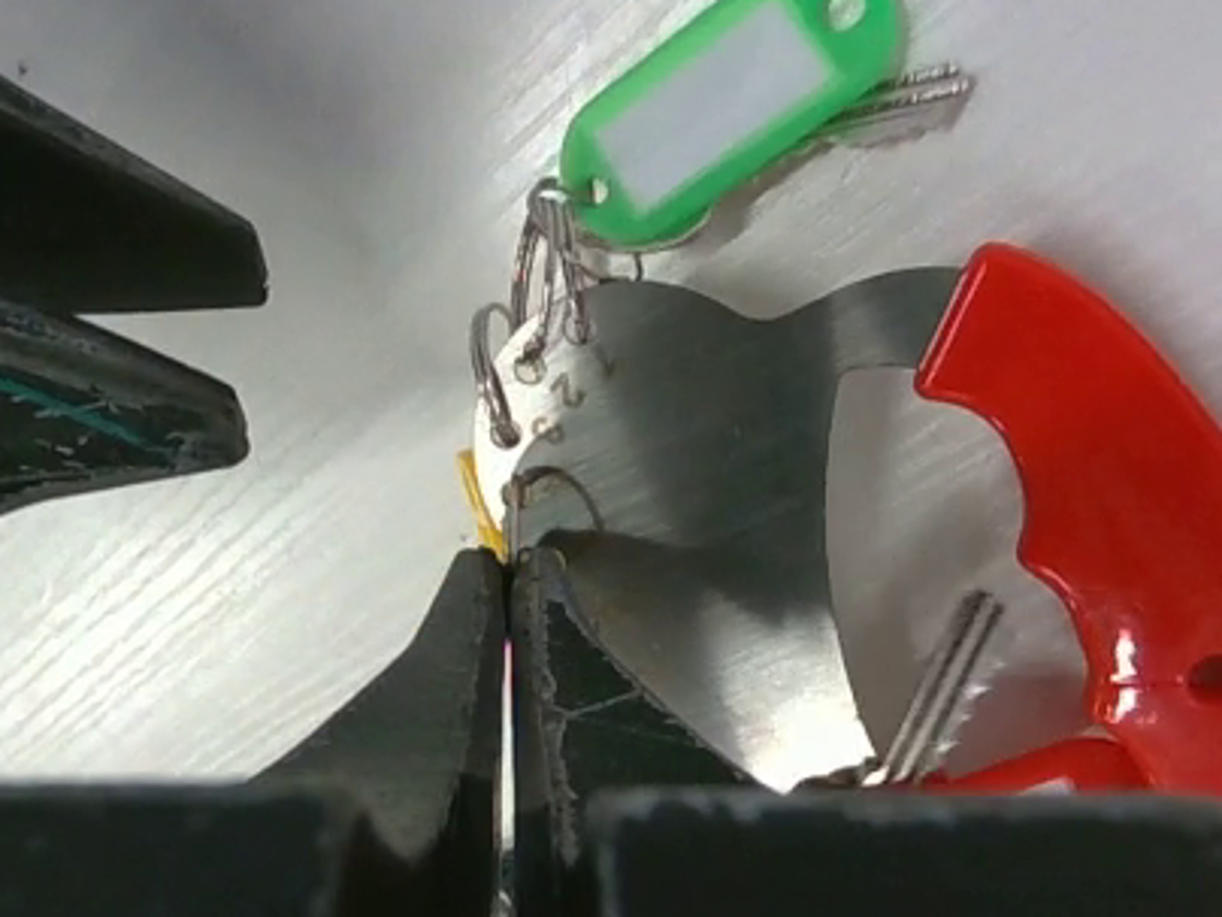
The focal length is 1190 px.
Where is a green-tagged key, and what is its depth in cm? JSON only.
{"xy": [733, 95], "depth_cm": 15.4}
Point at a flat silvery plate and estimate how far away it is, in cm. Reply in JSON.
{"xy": [709, 434], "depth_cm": 16.6}
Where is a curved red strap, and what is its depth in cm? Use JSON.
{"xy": [1163, 525], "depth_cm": 14.1}
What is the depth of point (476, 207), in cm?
17.9
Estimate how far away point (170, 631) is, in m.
0.226
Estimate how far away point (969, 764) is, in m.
0.160
